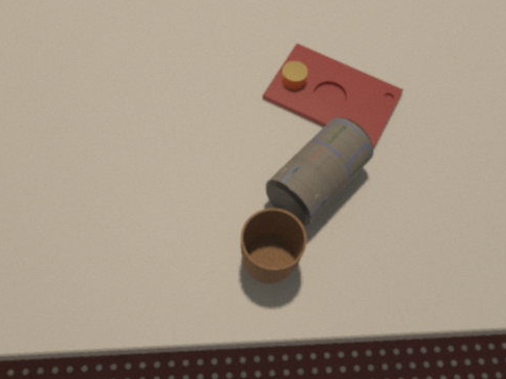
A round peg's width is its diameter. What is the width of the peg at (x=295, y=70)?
about 3.2 cm

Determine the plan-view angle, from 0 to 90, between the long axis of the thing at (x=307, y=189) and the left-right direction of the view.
about 48°

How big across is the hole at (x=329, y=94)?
about 4.4 cm

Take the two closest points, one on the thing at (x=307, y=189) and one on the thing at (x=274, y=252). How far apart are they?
about 1.5 cm

